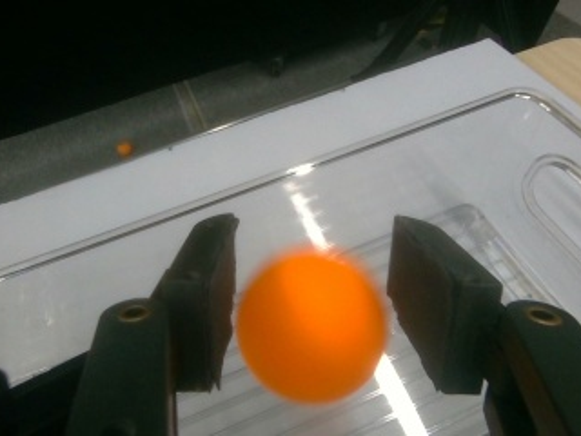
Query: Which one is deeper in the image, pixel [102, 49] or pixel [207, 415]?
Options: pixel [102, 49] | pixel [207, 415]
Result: pixel [102, 49]
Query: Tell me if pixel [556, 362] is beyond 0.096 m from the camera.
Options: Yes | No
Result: No
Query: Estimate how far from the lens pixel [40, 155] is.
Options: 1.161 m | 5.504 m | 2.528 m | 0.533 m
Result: 1.161 m
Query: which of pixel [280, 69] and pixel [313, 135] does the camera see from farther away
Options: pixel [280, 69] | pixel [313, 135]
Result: pixel [280, 69]
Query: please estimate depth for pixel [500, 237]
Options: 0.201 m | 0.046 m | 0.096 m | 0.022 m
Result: 0.201 m
